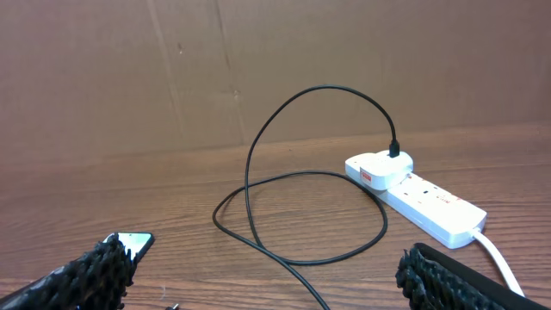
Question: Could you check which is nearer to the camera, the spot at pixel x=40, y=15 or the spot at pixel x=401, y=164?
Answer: The spot at pixel x=401, y=164

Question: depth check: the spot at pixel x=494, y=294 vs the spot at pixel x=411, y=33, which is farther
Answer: The spot at pixel x=411, y=33

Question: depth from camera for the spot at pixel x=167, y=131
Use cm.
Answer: 67.1 centimetres

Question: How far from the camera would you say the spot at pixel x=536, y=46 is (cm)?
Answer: 50.1 centimetres

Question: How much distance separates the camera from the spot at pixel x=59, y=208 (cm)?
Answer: 51.5 centimetres

